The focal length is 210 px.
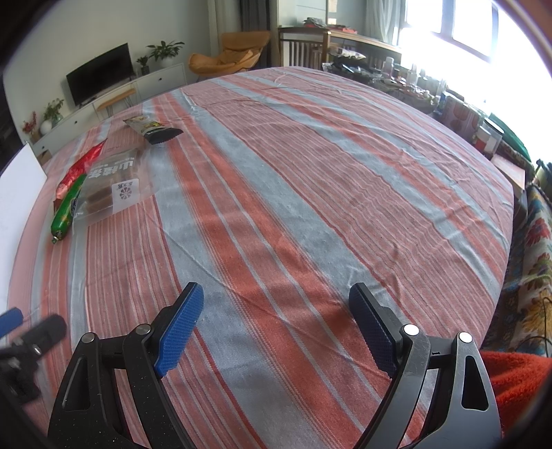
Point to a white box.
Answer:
[17, 193]

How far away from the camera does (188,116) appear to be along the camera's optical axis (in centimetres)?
28.6

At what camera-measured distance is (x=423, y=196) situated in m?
0.167

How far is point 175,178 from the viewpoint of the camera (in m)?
0.186

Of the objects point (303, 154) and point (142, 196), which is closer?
point (142, 196)

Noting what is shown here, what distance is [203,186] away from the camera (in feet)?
0.580

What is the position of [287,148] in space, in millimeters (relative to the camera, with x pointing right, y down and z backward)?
(15, -83, -210)

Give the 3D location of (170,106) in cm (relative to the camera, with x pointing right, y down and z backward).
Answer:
(-20.4, -24.1, -33.6)

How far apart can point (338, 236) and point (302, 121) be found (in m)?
0.185

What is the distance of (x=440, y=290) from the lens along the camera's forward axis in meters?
0.111

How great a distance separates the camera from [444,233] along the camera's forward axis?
0.140m

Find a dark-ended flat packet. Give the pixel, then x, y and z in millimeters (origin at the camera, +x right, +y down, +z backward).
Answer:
(153, 129), at (-157, -129, -225)

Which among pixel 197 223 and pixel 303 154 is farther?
pixel 303 154

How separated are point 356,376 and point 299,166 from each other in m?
0.172

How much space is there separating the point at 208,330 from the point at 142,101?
281.4cm

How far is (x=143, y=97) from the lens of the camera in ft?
6.012

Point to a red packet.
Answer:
(80, 165)

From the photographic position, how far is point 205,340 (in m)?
0.101

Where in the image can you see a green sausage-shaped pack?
[65,210]

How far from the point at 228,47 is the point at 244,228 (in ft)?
8.403

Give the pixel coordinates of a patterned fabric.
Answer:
(531,262)

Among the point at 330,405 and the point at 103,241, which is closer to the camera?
the point at 330,405
